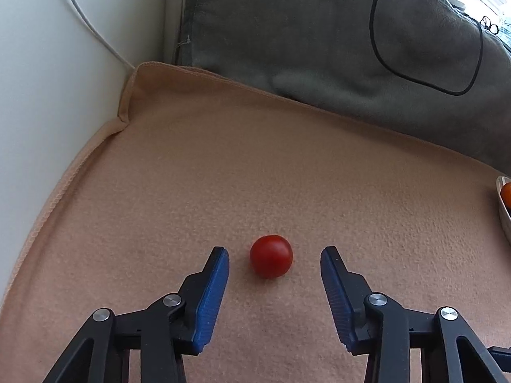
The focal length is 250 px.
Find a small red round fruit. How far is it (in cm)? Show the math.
Position in the image: (271, 257)
Edge pixels: (267, 235), (275, 279)
Size in the image = √((275 - 267)² + (279 - 235)²) = 45 px
Actual size ≈ 2.6 cm
Distance from the camera = focal length · actual size / size in the image = 250 · 2.6 / 45 = 14.4 cm
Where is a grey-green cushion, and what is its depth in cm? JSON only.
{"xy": [319, 33], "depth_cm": 21.4}
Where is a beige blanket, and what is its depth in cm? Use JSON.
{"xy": [239, 171], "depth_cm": 19.1}
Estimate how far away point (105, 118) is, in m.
0.17
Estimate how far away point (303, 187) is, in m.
0.20
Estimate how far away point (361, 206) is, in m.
0.20
